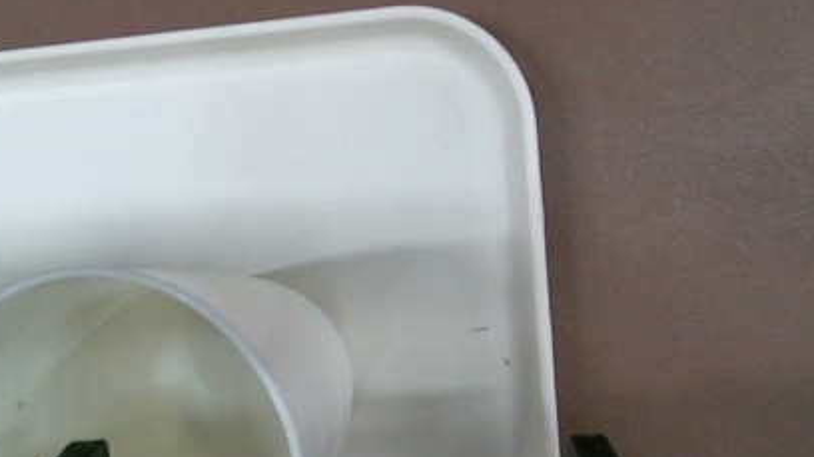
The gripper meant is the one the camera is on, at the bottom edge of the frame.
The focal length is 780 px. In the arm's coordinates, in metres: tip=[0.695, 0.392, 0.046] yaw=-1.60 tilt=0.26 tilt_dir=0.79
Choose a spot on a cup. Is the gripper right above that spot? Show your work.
Cup: at (210, 380)
Where the gripper would land: (339, 449)
Gap right in the picture ≈ -0.046 m
Gap up in the picture ≈ 0.006 m
Picture right, in the arm's axes = (cos(yaw), sin(yaw)) = (cos(-1.60), sin(-1.60)) = (-0.029, -1.000)
Picture up, in the arm's axes = (-sin(yaw), cos(yaw)) = (1.000, -0.029)
Move = gap right × picture right + gap up × picture up = -0.046 × (-0.029, -1.000) + 0.006 × (1.000, -0.029) = (0.007, 0.046) m
Target = tip + move = (0.695, 0.392) + (0.007, 0.046) = (0.702, 0.438) m
Distance to move = √(0.007² + 0.046²) = 0.047 m
Lined up (within 0.02 m)? 0.047 ≥ 0.02, so no
